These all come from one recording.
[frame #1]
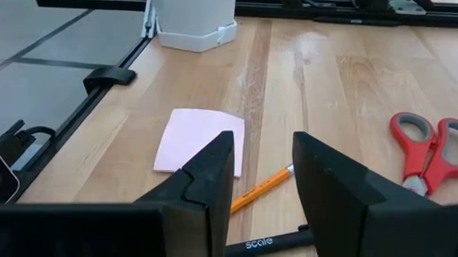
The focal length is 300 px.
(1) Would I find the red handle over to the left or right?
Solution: right
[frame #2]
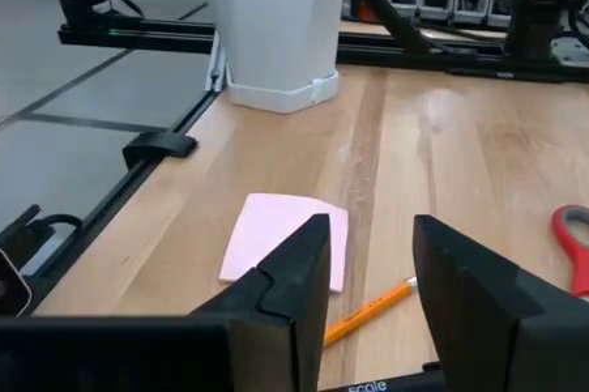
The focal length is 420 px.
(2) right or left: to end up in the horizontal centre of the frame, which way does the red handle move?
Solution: left
